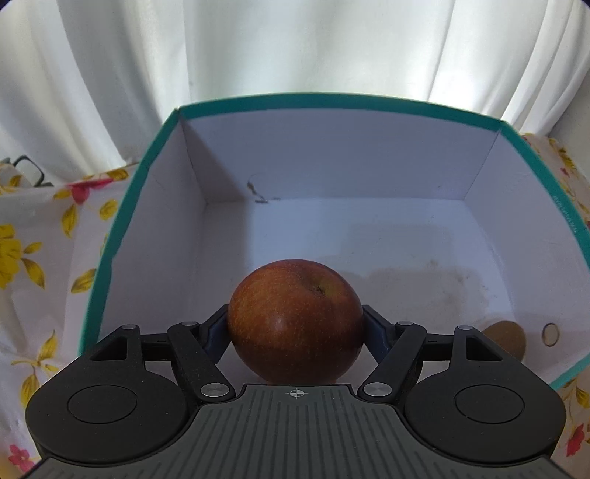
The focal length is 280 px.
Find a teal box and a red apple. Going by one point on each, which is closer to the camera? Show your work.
Teal box: pixel (128, 206), depth ≈ 12.3 cm
Red apple: pixel (295, 321), depth ≈ 10.0 cm
Comparison: 10.0 < 12.3
Closer: red apple
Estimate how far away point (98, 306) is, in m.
0.091
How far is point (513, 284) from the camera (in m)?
0.193
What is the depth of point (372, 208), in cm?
26.0
